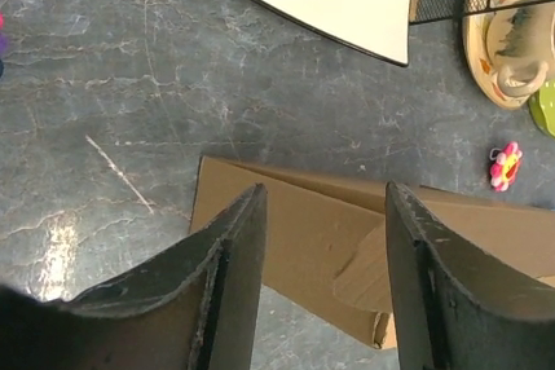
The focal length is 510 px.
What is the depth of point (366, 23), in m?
0.441
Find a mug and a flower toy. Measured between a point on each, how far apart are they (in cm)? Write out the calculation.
Mug: pixel (532, 40), depth: about 56.6 cm
Flower toy: pixel (506, 166), depth: about 64.6 cm
Offset in the image plane: about 14.6 cm
Depth offset = 64.6 - 56.6 = 8.0 cm
Straight-line distance = sqrt(offset in the image plane^2 + depth offset^2) = sqrt(14.6^2 + 8.0^2) = 16.6 cm
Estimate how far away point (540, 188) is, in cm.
76.8
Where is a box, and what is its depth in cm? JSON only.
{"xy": [327, 238], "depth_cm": 25.3}
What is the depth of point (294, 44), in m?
0.426
